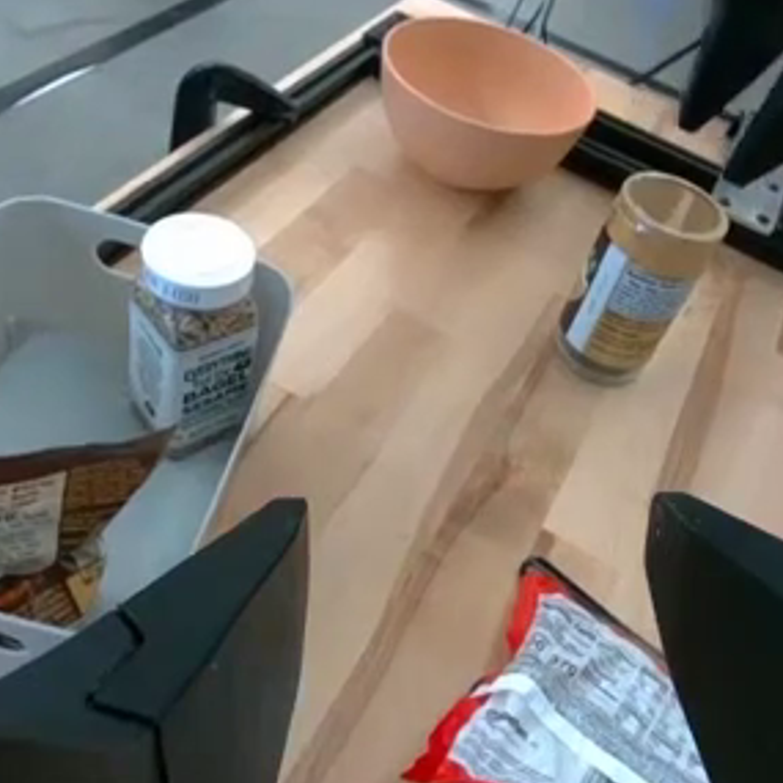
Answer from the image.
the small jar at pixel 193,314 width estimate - 5 cm
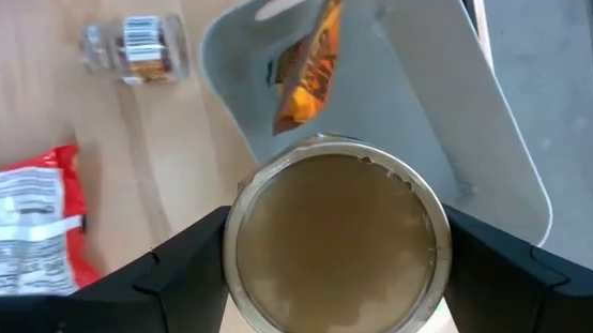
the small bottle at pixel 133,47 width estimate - 4 cm
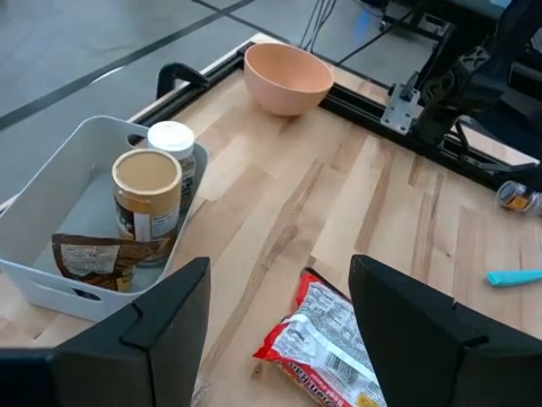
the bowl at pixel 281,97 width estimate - 14 cm
